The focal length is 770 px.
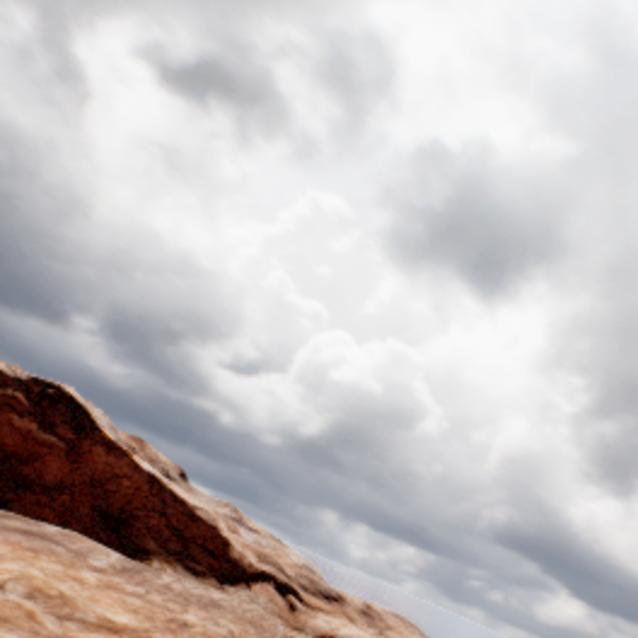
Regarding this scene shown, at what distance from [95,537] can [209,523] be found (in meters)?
7.90

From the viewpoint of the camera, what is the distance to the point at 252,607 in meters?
45.1

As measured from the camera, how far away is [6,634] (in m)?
20.4

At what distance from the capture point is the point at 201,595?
100 ft

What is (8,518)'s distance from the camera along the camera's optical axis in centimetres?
3147

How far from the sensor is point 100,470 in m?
45.8

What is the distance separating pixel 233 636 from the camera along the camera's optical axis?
2717cm

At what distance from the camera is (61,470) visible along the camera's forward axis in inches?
1782

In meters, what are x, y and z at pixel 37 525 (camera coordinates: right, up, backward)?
(-11.69, -8.86, -31.76)

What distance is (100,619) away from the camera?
24.8 m

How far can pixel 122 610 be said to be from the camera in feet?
86.1

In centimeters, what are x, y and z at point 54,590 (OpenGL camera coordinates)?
(-907, -948, -2563)

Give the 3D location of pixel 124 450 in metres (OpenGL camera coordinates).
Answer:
(-11.60, -8.34, -46.48)
